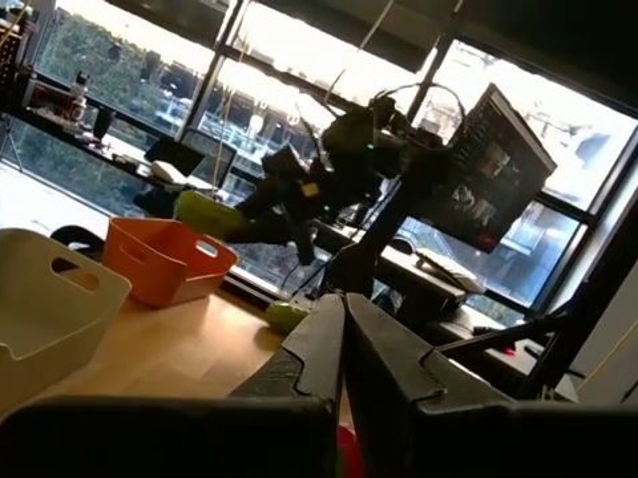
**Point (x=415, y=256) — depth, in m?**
1.28m

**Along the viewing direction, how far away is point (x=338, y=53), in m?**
3.06m

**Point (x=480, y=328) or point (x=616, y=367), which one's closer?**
Point (x=480, y=328)

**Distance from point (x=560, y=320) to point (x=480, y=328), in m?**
0.45m

